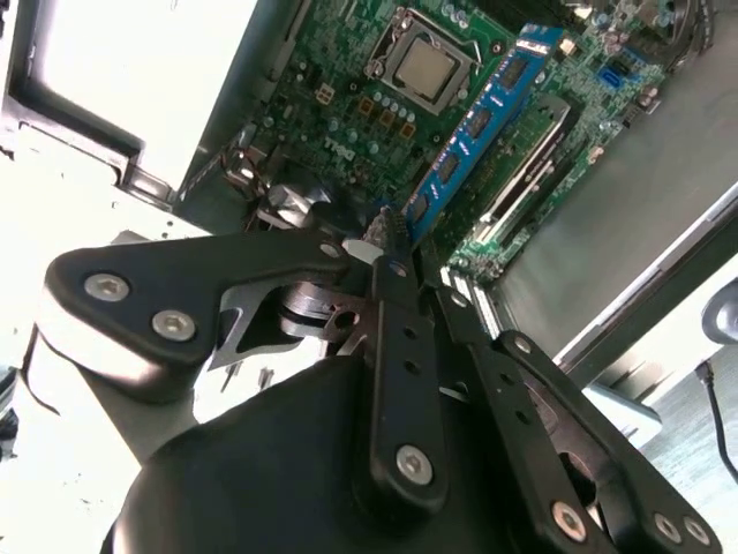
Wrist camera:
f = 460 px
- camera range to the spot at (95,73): 203 mm.
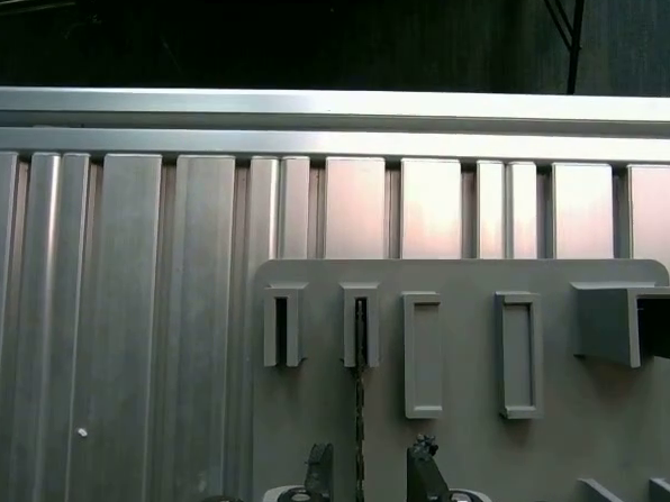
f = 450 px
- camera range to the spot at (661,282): 224 mm.
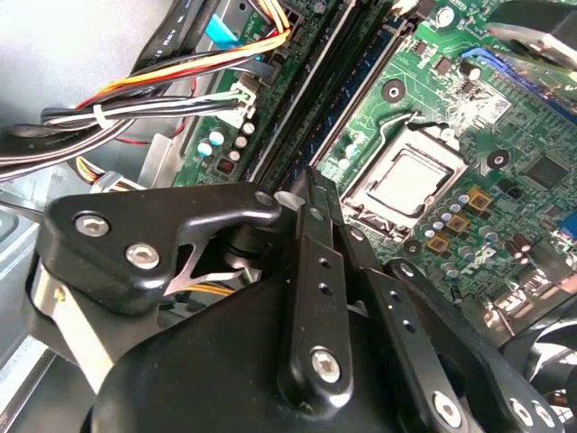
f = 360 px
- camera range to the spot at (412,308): 93 mm.
